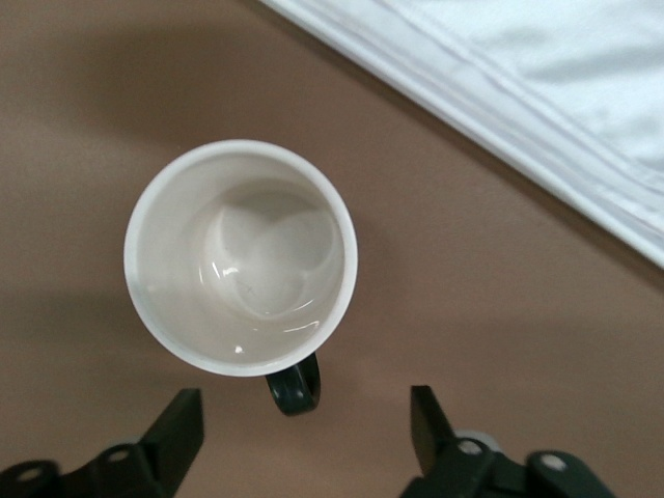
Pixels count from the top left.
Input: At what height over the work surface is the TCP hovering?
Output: About 8.0 cm
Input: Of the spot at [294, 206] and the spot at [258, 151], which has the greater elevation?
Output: The spot at [258, 151]
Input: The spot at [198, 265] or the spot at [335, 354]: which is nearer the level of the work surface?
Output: The spot at [335, 354]
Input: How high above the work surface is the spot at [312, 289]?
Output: About 2.0 cm
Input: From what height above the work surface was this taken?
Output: About 24.3 cm
